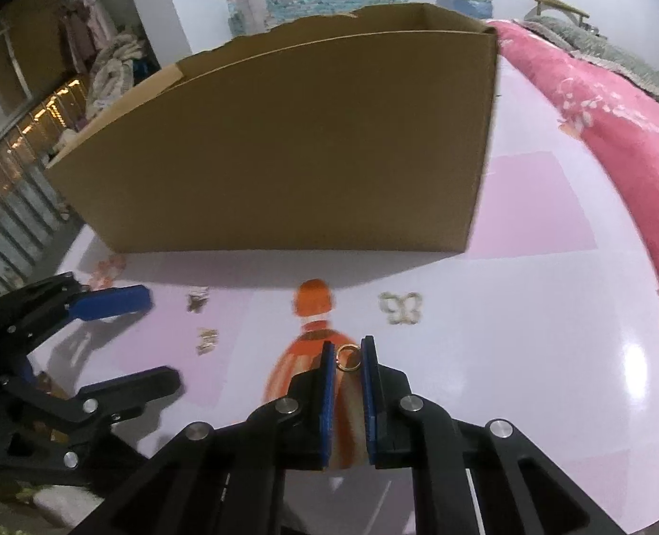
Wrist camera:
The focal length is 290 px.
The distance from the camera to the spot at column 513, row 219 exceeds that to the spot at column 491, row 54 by 3 inches.
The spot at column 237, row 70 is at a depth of 3 inches.
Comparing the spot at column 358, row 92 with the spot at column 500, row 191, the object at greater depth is the spot at column 500, row 191.
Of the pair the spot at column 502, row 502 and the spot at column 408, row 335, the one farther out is the spot at column 408, row 335.
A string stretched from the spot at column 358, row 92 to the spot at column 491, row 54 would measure 2 inches.
